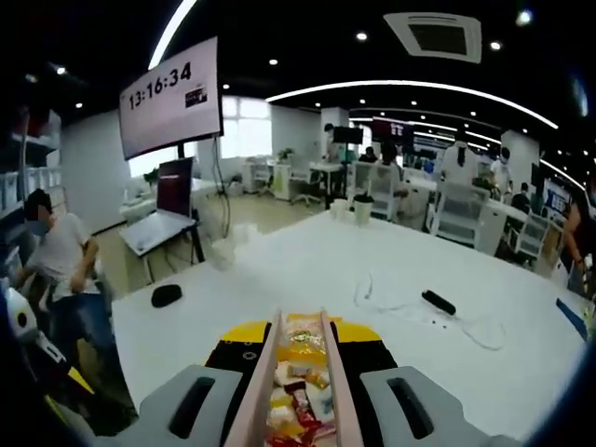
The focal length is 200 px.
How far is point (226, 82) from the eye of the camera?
304.1 cm

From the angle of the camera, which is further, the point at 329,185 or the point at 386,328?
the point at 329,185

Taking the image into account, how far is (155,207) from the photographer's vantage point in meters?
1.524

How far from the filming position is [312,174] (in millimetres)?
3624

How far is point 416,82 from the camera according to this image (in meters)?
2.248

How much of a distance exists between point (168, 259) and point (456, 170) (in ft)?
10.930

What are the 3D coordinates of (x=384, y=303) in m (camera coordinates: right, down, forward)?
(0.214, 0.185, 0.455)

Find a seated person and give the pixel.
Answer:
(55, 271)

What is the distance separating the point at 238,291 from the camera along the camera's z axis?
500 millimetres

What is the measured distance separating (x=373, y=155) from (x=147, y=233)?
169.66 inches

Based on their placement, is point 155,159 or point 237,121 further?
point 237,121

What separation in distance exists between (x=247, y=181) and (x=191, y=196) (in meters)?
4.183

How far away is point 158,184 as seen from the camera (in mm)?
743

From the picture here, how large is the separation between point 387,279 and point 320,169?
128.51 inches

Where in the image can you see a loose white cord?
(391, 308)

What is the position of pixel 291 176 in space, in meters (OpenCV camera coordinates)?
(-0.182, -1.084, 3.800)

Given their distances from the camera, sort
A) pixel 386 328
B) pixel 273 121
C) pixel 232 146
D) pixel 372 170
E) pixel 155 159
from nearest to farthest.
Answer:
pixel 386 328
pixel 372 170
pixel 155 159
pixel 232 146
pixel 273 121

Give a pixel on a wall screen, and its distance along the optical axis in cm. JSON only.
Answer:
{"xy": [170, 96], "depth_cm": 43.6}

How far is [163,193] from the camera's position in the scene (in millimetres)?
724

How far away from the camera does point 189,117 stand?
0.476 meters
